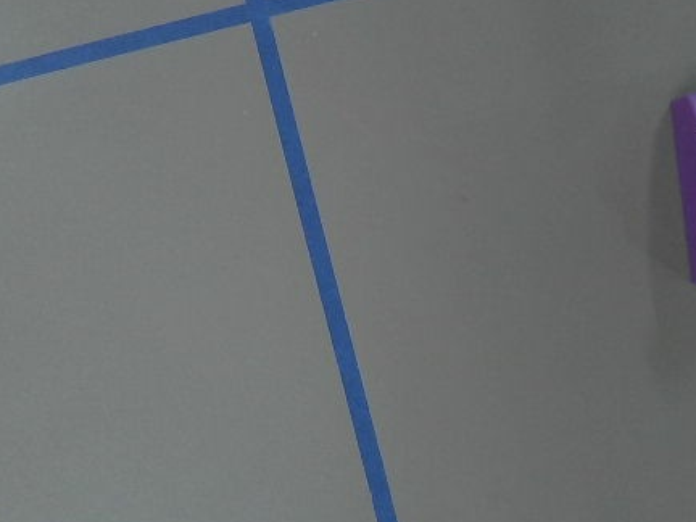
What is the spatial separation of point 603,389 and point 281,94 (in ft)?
0.733

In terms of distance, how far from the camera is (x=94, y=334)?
1.265ft

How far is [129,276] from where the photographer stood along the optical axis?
15.16 inches

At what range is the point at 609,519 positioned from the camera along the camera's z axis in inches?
15.23

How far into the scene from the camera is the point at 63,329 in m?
0.386

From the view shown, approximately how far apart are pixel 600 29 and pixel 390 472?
0.825ft

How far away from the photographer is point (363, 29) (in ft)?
1.253

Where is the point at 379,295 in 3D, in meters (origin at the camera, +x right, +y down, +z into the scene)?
(0.016, 0.018, 0.385)

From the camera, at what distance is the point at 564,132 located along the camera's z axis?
0.383m

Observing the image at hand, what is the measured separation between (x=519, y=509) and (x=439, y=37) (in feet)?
0.803

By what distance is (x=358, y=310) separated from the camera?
1.263ft

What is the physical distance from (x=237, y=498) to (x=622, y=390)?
0.668 feet

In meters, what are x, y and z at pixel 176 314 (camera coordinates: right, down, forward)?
(-0.088, 0.028, 0.385)

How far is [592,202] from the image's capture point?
0.384 metres

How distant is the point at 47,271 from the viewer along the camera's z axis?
38.5 centimetres

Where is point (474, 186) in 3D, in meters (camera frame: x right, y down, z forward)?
(0.065, -0.039, 0.383)

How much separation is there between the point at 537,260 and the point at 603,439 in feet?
0.318

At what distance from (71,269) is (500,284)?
22.0 centimetres
